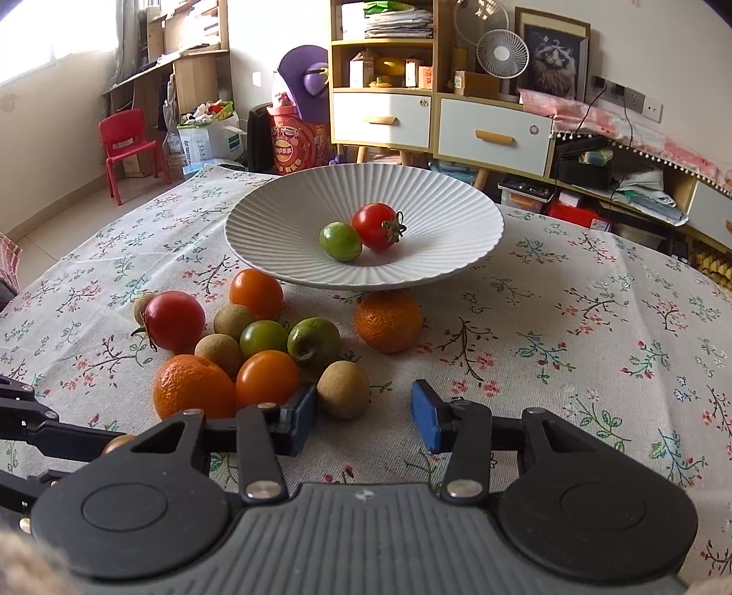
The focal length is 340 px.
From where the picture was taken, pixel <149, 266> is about 27.2 centimeters away.
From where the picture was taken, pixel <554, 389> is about 16.2 centimeters away.
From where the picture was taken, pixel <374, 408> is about 16.0 centimeters away.
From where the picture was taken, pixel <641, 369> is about 16.1 centimeters away.
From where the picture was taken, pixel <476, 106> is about 86.6 centimeters away.
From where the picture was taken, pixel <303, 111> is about 114.2 centimeters away.
